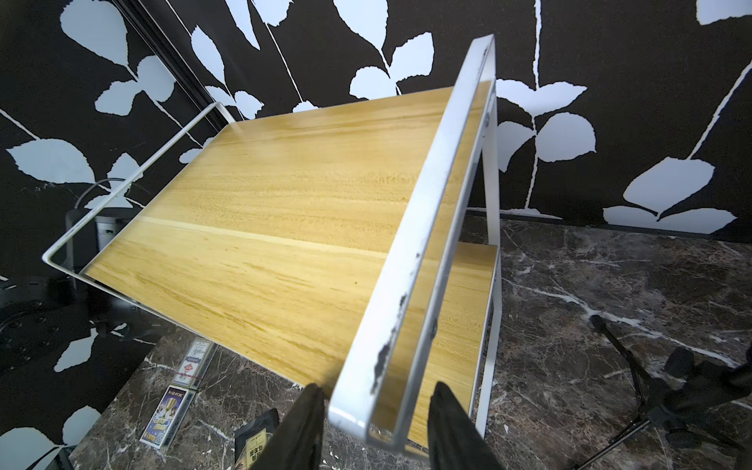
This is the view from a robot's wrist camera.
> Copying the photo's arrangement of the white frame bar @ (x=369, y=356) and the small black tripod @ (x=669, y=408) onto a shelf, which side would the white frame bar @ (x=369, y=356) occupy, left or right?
left
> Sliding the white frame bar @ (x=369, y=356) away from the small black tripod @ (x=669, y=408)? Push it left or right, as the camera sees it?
left
